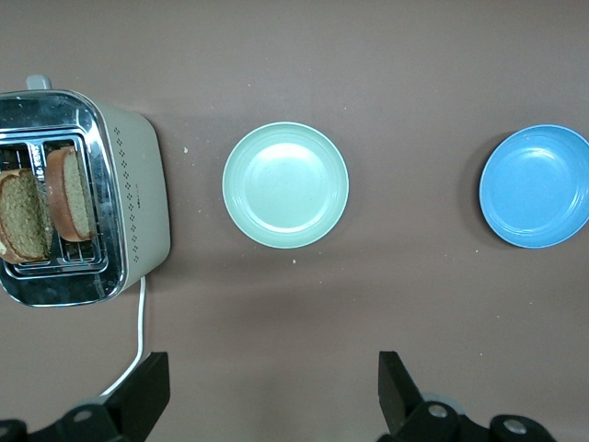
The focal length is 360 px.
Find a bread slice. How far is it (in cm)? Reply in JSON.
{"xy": [70, 209], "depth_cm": 37.2}
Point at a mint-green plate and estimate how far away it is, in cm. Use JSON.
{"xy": [285, 175], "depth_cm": 57.8}
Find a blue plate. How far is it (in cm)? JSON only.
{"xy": [535, 180], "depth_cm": 58.4}
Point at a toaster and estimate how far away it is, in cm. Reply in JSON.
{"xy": [43, 119], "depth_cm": 38.8}
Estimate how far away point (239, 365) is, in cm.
63.6
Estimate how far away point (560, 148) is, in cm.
57.4
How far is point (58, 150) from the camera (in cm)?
38.1
